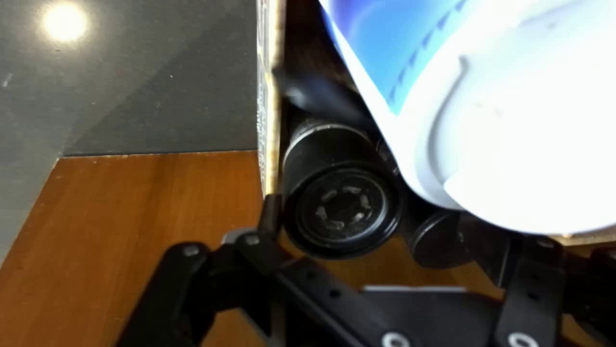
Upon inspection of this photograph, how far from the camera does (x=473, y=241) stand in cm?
15.3

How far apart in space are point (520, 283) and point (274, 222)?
0.079 metres

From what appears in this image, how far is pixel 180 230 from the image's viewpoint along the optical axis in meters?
0.250

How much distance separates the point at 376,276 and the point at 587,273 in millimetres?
133

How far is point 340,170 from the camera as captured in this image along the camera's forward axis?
0.156 m

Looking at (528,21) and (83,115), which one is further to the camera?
(83,115)

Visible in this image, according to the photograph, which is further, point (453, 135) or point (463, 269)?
point (463, 269)

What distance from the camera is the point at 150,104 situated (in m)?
0.281

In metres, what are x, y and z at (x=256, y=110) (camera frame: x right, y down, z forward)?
(-0.045, -0.054, 0.303)

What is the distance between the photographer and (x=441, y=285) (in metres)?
0.231

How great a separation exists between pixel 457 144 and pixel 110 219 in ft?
0.794

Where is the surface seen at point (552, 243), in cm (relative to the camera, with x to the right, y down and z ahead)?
(8.0, 2.3, 11.6)

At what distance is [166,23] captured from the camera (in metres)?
0.243

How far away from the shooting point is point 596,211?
8.7cm

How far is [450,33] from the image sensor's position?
8.4 centimetres

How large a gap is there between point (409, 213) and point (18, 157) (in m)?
0.312

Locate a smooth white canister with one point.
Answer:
(510, 145)

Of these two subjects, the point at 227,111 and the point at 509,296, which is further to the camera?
the point at 227,111
